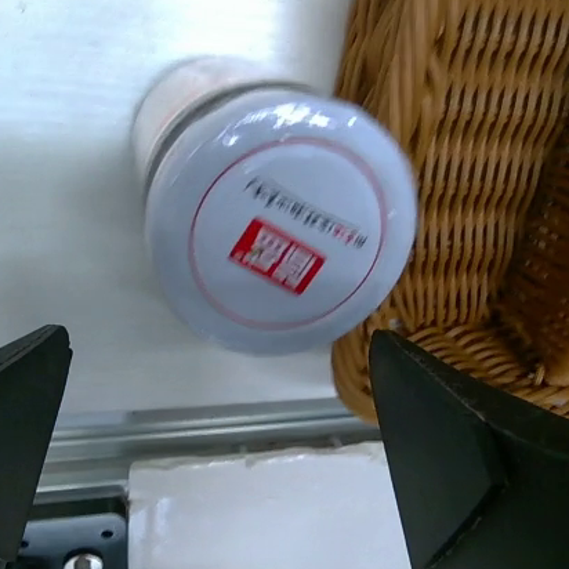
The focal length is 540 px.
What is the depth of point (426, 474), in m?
0.10
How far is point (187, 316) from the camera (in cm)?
12.3
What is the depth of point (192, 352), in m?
0.24
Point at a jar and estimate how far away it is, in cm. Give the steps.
Position in the image: (281, 205)
Edge pixels: (146, 220), (413, 180)
Span in the image = √((413 - 146)² + (220 - 180)²) = 270 px
True span ≈ 5.9 cm
Depth = focal length · true span / span in the image = 540 · 5.9 / 270 = 11.8 cm
